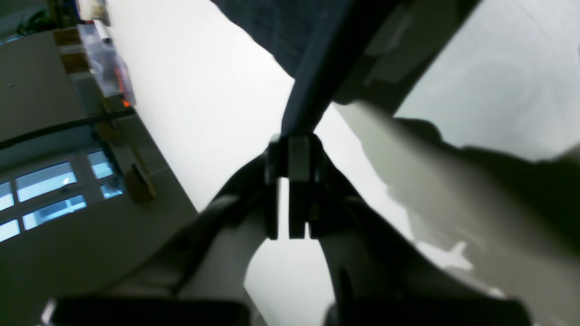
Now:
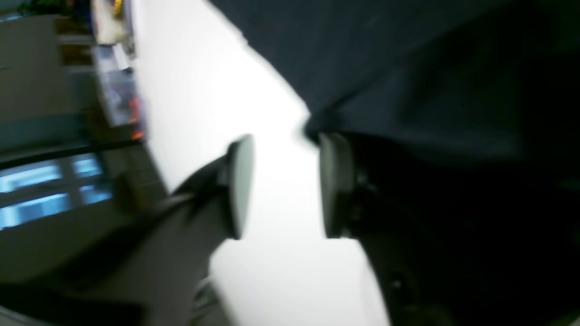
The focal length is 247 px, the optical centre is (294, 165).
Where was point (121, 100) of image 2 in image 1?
[104, 70]
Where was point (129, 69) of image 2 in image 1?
[109, 39]
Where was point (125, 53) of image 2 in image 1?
[104, 25]
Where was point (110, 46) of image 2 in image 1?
[92, 24]
